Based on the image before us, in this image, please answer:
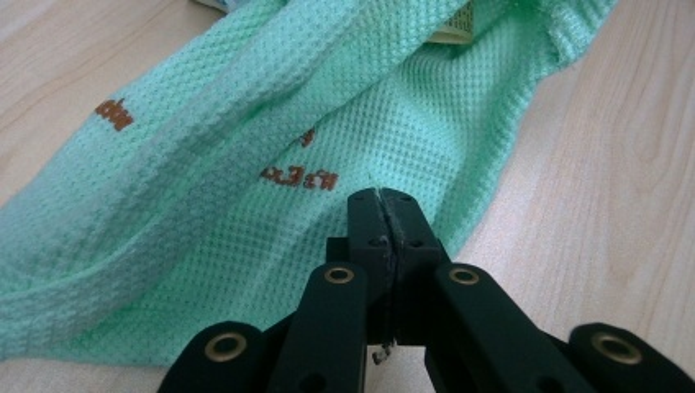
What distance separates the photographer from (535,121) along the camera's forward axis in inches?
5.41

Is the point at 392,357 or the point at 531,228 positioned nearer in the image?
the point at 392,357

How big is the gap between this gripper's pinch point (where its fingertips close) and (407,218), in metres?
0.029

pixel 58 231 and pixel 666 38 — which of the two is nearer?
pixel 58 231

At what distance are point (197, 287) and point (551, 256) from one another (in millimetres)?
111

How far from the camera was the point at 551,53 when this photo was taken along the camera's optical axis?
11.9cm

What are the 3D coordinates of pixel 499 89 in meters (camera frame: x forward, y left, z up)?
(0.127, -0.054, 0.039)

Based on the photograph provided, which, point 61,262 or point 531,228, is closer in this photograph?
point 61,262

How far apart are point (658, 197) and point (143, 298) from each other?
175 millimetres

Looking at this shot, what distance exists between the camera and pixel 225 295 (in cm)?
8.7

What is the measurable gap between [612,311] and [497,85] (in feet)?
0.282

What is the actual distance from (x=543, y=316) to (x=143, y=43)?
0.547 feet

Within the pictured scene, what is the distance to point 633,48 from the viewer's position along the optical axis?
158 mm

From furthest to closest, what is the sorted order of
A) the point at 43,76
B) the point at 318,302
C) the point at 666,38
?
the point at 666,38
the point at 43,76
the point at 318,302

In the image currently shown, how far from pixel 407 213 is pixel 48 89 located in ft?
0.411

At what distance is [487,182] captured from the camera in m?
0.118

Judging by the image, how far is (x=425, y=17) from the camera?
4.15 inches

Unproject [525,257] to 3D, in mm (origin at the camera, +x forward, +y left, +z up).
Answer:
(119, -60, -21)

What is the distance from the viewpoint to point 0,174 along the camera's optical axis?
0.352ft

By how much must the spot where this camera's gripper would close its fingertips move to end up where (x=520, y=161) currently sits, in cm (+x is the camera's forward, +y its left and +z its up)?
(1.7, -5.4, 2.1)

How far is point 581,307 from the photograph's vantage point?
11.6 centimetres

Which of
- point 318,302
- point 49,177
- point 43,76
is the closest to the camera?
point 318,302

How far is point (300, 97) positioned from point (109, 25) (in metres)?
0.082

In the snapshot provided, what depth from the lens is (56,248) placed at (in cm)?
7.9

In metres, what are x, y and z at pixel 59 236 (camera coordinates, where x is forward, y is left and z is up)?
(0.079, 0.064, -0.009)

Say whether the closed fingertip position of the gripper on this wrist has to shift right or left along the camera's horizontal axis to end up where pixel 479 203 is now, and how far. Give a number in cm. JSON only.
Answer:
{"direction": "right", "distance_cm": 3.3}

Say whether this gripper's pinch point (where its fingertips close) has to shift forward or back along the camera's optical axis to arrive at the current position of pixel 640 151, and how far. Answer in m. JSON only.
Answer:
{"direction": "forward", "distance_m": 0.026}
